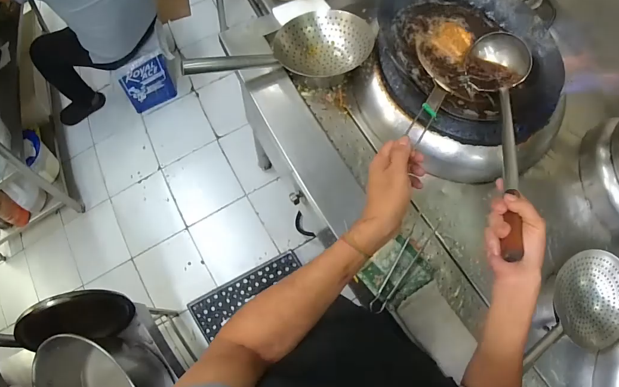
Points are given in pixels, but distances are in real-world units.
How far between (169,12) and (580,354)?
227.2cm

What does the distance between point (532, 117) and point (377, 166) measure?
0.445m

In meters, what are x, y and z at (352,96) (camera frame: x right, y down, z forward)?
(0.099, -0.225, 0.835)

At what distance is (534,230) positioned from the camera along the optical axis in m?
0.379

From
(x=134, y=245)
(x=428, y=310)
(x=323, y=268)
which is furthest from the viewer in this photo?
(x=134, y=245)

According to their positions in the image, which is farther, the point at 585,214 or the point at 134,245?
the point at 134,245

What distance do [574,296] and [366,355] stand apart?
730 millimetres

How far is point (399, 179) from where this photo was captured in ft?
1.442

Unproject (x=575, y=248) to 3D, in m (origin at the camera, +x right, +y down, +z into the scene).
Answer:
(0.635, 0.163, 0.727)

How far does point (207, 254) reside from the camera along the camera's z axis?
143.1 centimetres

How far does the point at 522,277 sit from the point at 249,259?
118.9 cm

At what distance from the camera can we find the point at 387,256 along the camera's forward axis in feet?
2.164

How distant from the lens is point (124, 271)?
1371mm

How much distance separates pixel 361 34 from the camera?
0.786m

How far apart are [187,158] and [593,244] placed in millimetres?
1500

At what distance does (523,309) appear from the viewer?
0.388 meters

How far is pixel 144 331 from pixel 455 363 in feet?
2.764

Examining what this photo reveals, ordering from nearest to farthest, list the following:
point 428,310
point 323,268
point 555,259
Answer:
point 323,268
point 428,310
point 555,259

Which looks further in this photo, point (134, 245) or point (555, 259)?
point (134, 245)

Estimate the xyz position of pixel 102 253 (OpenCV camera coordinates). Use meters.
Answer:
(-0.874, 0.278, 1.355)

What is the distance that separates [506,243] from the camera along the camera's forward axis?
391mm

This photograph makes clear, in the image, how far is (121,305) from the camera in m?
0.920
